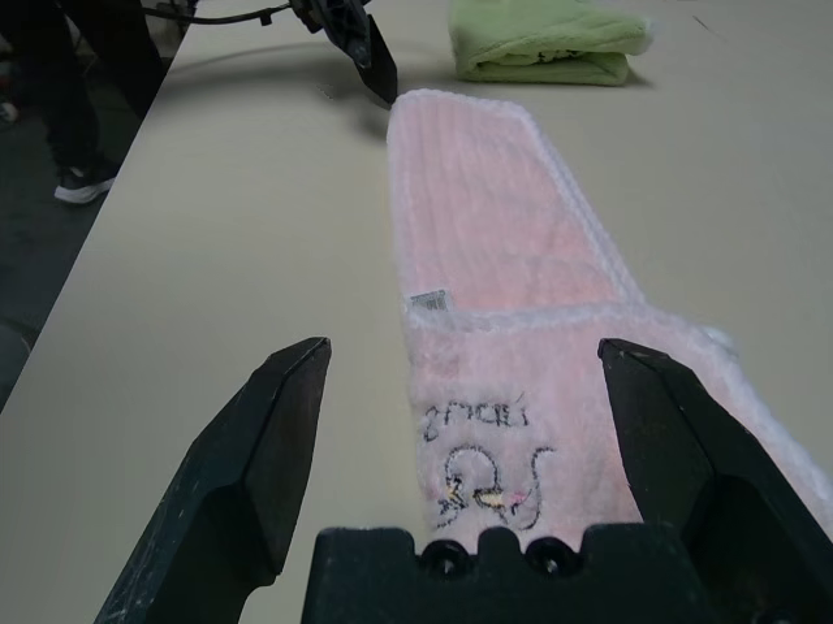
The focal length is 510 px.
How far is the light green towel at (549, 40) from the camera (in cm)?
45.3
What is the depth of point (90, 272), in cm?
25.5
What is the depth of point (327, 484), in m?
0.186
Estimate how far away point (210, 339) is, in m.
0.229
